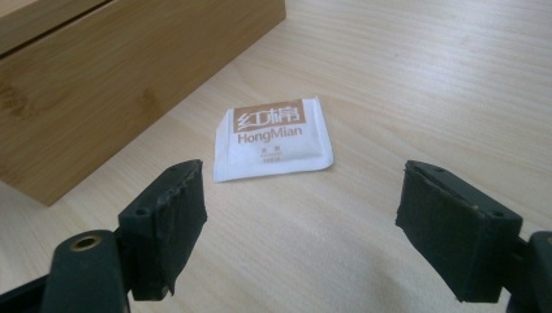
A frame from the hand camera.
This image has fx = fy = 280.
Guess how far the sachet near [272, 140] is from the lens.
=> It's roughly 16.4cm from the lens.
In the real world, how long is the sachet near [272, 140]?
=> Looks like 6.8cm.
